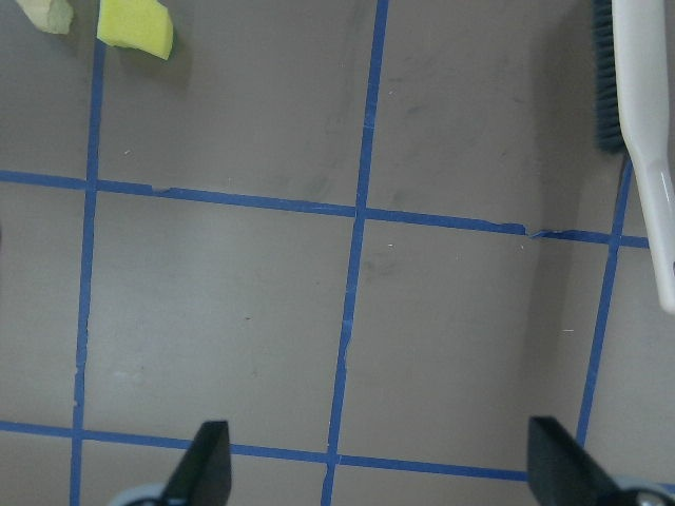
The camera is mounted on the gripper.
(1) Under 21 centimetres from the camera, the spot at pixel (405,121)?
A) Yes
B) No
Solution: B)
(2) If I'm looking through this camera, how far away is the spot at pixel (604,386)?
A) 96.2 centimetres
B) 46.7 centimetres
C) 67.0 centimetres
Solution: B)
(3) The spot at pixel (410,116) — depth?
A) 20.5 centimetres
B) 4.5 centimetres
C) 9.6 centimetres
D) 43.7 centimetres
Solution: D)
(4) distance camera the spot at pixel (232,27)
A) 14.2 centimetres
B) 24.7 centimetres
C) 42.8 centimetres
Solution: C)
(5) For this image, determine the depth of the spot at pixel (310,326).
A) 148.1 centimetres
B) 82.3 centimetres
C) 45.8 centimetres
Solution: C)
(6) In this image, is the spot at pixel (343,43) over 90 centimetres away from the camera?
A) No
B) Yes
Solution: A)
(7) How far into the scene is the spot at pixel (625,315), counting from the camera?
A) 138.9 centimetres
B) 45.9 centimetres
C) 79.8 centimetres
D) 26.4 centimetres
Solution: B)
